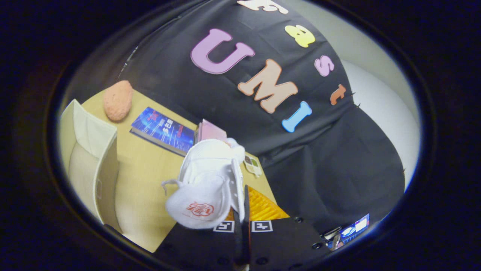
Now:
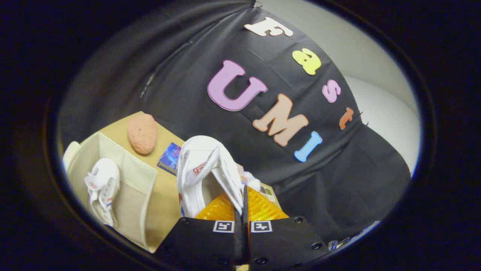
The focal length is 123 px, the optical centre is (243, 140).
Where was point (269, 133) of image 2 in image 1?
[256, 98]
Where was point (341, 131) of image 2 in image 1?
[331, 106]
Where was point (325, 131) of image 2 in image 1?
[315, 103]
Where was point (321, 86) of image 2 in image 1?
[313, 59]
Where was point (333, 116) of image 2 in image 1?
[324, 89]
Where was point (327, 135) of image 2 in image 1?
[317, 108]
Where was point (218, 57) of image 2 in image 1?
[206, 27]
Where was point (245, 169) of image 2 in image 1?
[229, 135]
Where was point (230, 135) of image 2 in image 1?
[212, 99]
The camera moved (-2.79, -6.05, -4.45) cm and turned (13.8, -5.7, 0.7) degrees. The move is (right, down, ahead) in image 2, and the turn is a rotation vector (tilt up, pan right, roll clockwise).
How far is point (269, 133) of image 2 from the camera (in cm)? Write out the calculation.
In image 1: (256, 98)
Lens distortion: too large to triangulate
Estimated depth ≈ 82.7 cm
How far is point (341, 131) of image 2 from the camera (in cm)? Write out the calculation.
In image 1: (331, 106)
Lens distortion: too large to triangulate
Estimated depth ≈ 92.8 cm
